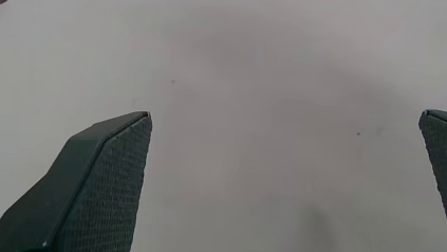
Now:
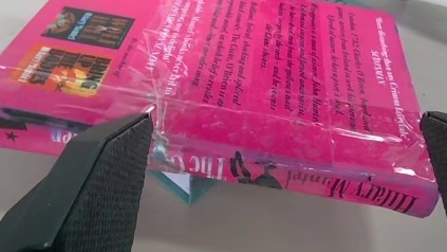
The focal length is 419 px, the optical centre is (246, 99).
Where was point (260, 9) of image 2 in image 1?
out of view
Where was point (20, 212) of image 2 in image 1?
on the gripper
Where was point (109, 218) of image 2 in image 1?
on the gripper
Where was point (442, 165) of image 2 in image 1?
on the gripper
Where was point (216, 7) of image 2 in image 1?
out of view
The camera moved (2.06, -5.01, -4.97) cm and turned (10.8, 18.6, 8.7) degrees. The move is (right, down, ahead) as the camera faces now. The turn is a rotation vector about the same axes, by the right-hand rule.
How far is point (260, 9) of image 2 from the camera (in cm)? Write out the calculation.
In image 1: out of view, so can't triangulate
Depth ~ 27.9 cm
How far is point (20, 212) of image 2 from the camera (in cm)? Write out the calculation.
In image 1: it moves with the camera, so can't triangulate
Depth ~ 6.2 cm
